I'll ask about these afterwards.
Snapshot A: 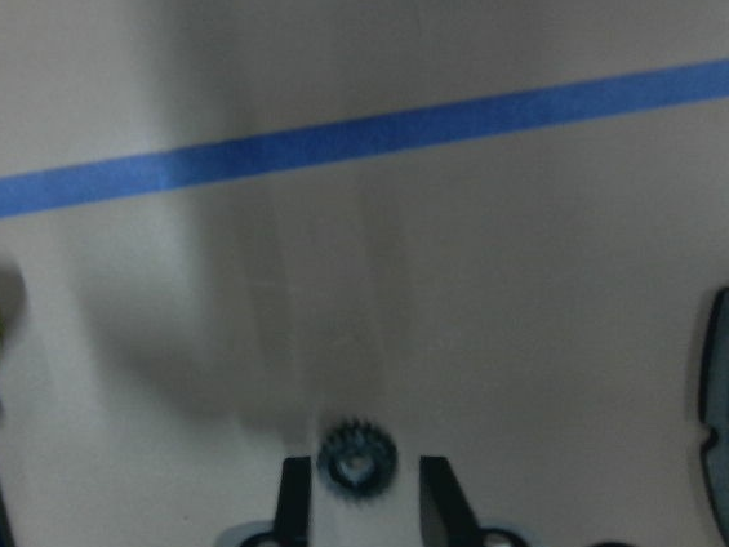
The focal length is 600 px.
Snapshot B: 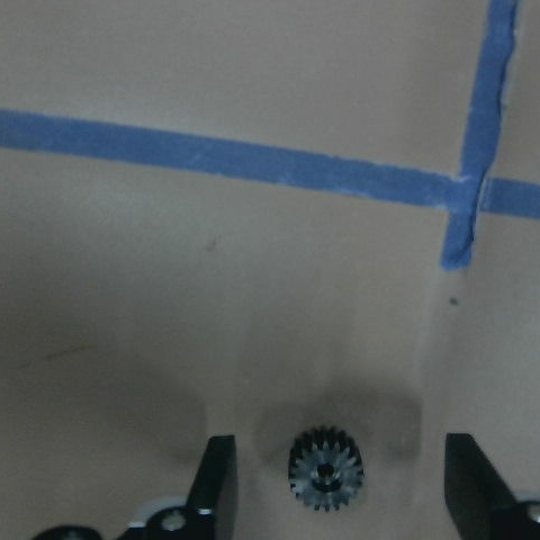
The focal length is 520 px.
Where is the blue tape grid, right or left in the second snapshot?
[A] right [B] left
A

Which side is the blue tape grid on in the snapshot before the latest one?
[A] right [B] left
B

